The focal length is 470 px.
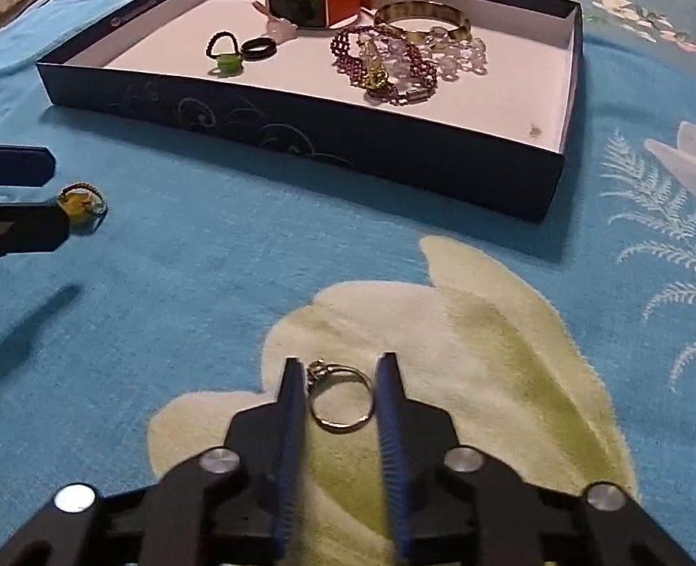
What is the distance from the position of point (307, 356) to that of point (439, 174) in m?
0.082

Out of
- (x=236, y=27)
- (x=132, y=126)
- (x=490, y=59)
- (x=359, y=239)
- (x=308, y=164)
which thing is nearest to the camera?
(x=359, y=239)

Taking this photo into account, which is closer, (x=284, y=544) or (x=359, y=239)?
(x=284, y=544)

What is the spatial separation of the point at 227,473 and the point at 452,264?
10.5 centimetres

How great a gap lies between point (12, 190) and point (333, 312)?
18.5cm

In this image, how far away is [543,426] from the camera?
0.387ft

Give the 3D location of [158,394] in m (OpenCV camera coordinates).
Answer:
(-0.056, 0.034, 0.130)

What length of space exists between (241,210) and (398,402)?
10.5 centimetres

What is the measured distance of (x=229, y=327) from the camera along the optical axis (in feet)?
0.472

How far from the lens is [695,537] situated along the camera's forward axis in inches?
3.53

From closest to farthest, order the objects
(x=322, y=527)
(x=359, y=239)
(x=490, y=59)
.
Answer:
(x=322, y=527), (x=359, y=239), (x=490, y=59)

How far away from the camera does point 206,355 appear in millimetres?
138

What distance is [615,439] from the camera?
0.370 ft

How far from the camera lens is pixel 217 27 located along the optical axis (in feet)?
0.947

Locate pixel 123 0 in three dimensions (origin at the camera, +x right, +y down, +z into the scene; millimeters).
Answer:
(-227, -282, 373)

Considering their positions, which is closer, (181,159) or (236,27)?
(181,159)

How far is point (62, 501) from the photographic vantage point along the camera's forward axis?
0.203 feet

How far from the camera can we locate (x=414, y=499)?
76 mm

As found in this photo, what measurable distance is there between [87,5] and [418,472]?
1.743 feet

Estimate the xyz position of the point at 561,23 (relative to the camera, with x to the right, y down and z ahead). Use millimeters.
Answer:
(139, -165, 247)

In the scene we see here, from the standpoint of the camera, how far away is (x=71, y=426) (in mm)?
123

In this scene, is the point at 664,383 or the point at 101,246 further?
the point at 101,246

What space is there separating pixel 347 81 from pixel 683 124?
19.1 centimetres
